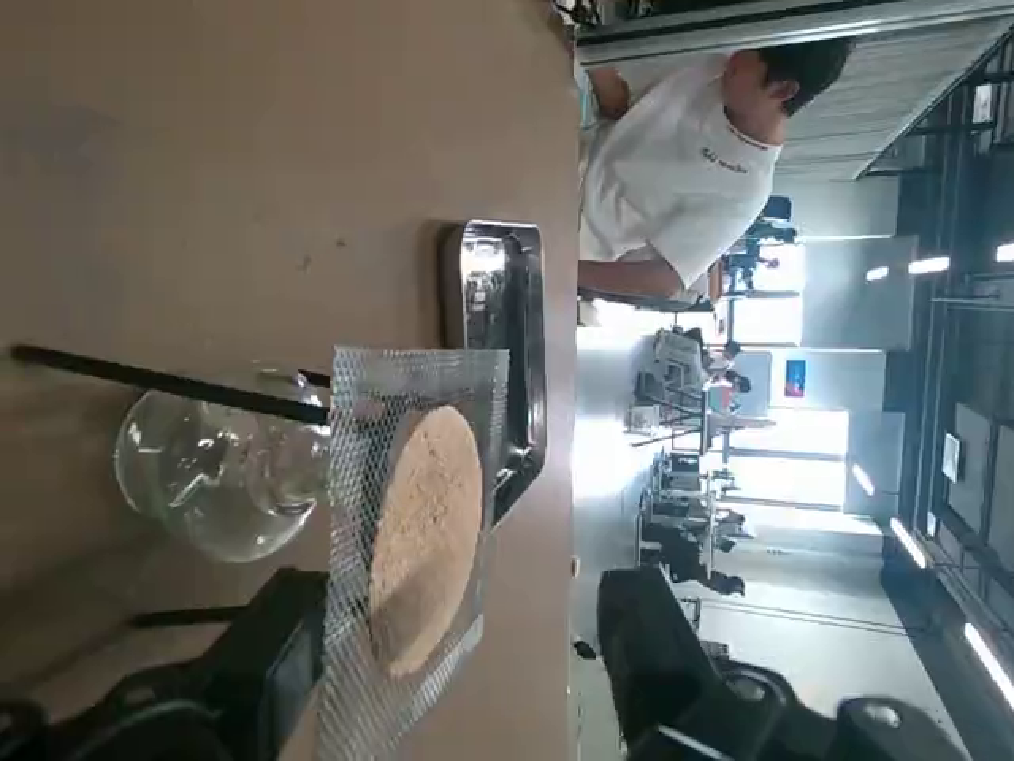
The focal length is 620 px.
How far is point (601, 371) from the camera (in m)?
4.798
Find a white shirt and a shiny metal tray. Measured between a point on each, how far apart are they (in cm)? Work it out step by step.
White shirt: at (674, 183), depth: about 138.2 cm
Shiny metal tray: at (491, 260), depth: about 57.1 cm
Difference across the image: about 51.7 cm
Depth difference = 138.2 - 57.1 = 81.1 cm
Straight-line distance = sqrt(difference across the image^2 + depth difference^2) = sqrt(51.7^2 + 81.1^2) = 96.2 cm
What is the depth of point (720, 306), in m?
6.208
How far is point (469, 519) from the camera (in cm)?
22.6
